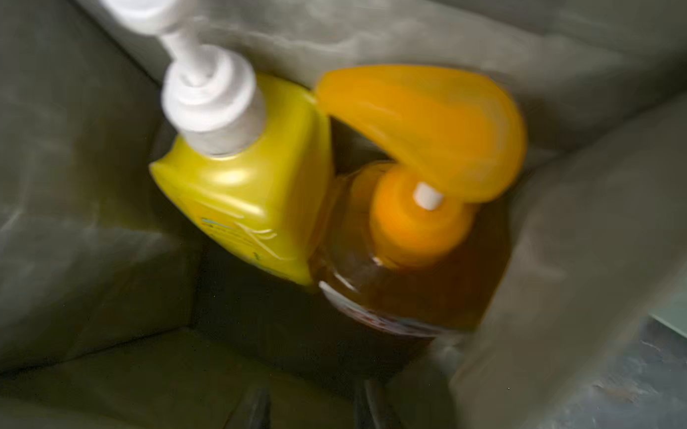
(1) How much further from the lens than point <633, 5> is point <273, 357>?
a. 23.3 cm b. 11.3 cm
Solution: a
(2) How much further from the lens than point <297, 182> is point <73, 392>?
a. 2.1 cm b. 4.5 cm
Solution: a
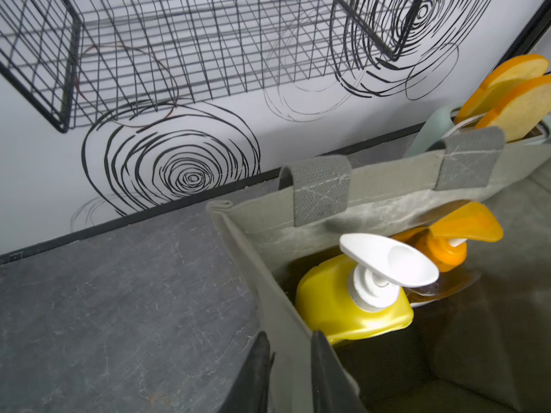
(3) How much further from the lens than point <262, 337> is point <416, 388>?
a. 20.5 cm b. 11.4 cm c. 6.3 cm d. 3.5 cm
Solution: a
